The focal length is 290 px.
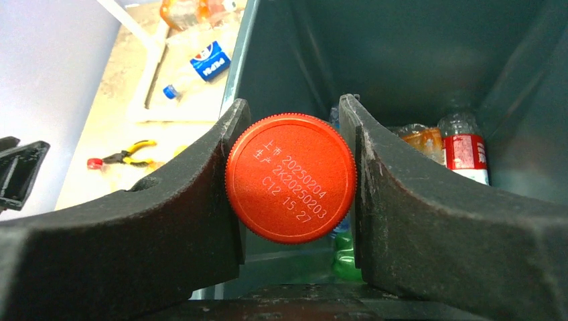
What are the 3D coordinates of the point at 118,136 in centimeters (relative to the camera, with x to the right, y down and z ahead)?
(-40.7, -6.5, 68.9)

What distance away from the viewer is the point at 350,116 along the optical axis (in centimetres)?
11.6

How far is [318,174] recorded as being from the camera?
96 mm

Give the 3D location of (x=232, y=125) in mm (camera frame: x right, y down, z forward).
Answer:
(-22, -15, 115)

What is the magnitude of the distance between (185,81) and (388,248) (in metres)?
0.69

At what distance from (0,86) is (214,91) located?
447 mm

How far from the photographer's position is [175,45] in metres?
0.71

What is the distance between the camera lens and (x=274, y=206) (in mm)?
97

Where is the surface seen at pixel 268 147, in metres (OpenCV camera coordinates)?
(-0.007, -0.005, 0.096)

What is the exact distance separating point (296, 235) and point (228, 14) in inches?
26.43

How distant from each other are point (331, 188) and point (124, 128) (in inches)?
28.65

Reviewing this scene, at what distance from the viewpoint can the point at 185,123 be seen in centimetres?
64.8

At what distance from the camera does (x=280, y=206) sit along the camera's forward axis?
9.7 cm

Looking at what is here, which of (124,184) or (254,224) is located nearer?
(254,224)

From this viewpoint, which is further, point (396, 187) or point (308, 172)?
point (308, 172)

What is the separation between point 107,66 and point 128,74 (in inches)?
3.52

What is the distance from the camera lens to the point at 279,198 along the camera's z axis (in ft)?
0.32

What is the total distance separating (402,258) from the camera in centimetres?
7.2

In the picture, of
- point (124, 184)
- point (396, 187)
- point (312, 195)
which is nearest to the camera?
point (396, 187)

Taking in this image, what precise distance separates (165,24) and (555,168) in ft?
2.58

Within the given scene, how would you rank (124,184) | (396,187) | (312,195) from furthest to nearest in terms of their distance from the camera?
(124,184) → (312,195) → (396,187)

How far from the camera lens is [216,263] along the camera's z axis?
0.09 meters

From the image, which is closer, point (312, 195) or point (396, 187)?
point (396, 187)
